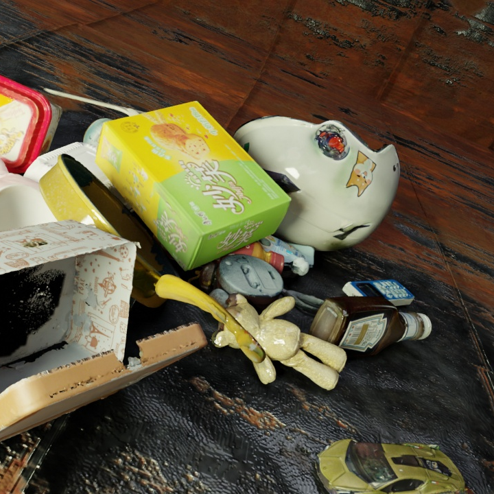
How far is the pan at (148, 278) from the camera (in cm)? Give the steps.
Edge pixels: (58, 157), (260, 362)
True size parallel to the image plane ~ 29.1 cm
Size in the image = sqrt((260 - 58)**2 + (362 - 157)**2) = 288 px
Focal length ~ 630 px
Distance from the camera = focal length * true size / size in the image = 630 * 29.1 / 288 = 63.7 cm
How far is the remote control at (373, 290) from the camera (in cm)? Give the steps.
Edge pixels: (344, 284), (414, 299)
True size parallel to the image plane ~ 10.7 cm
Size in the image = sqrt((414 - 344)**2 + (299 - 284)**2) = 72 px
Distance from the camera = focal length * true size / size in the image = 630 * 10.7 / 72 = 93.6 cm
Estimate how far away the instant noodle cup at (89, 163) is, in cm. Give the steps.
Edge pixels: (23, 175), (131, 206)
True size parallel to the image plane ~ 15.3 cm
Size in the image = sqrt((131 - 23)**2 + (206 - 175)**2) = 112 px
Distance from the camera = focal length * true size / size in the image = 630 * 15.3 / 112 = 86.1 cm
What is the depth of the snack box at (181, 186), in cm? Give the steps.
Edge pixels: (126, 116), (244, 245)
True size parallel to the image plane ~ 22.3 cm
Size in the image = sqrt((244 - 126)**2 + (245 - 116)**2) = 175 px
Distance from the camera = focal length * true size / size in the image = 630 * 22.3 / 175 = 80.3 cm
